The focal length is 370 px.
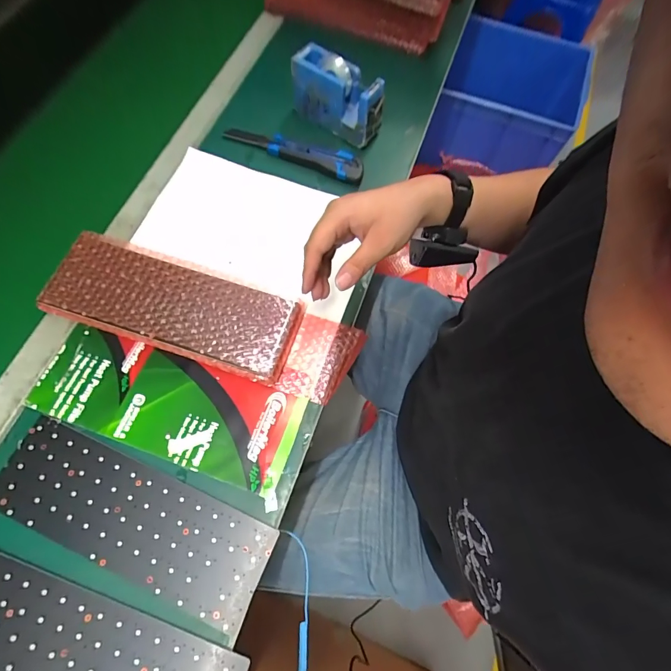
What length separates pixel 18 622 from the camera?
1.094 feet

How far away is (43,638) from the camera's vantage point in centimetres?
33.1

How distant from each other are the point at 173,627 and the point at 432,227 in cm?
45.5

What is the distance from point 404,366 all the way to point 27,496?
47.4 centimetres

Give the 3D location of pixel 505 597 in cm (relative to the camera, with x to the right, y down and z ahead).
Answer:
(10.4, 16.1, 22.9)

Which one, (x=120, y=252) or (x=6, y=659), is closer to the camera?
(x=6, y=659)

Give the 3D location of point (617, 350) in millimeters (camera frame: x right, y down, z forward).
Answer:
(65, 3, 85)

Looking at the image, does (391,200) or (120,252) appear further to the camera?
(120,252)

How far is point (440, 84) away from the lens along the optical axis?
641mm

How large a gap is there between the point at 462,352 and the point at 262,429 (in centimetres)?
22.6

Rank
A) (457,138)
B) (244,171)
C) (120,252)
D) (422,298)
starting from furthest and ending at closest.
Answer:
(457,138) > (422,298) > (244,171) > (120,252)

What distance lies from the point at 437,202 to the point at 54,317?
17.48 inches

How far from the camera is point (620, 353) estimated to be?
0.085 meters

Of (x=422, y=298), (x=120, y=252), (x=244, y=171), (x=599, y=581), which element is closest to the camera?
(x=599, y=581)

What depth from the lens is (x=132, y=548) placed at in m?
0.358

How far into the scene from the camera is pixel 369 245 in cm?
34.7

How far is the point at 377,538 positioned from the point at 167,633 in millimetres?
262

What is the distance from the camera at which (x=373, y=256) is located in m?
0.346

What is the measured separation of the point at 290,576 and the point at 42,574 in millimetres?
290

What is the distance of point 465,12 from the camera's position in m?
0.725

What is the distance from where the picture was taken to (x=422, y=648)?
3.069 feet

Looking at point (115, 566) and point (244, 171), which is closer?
point (115, 566)

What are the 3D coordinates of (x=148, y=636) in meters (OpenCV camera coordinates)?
(-0.168, 0.270, 0.334)
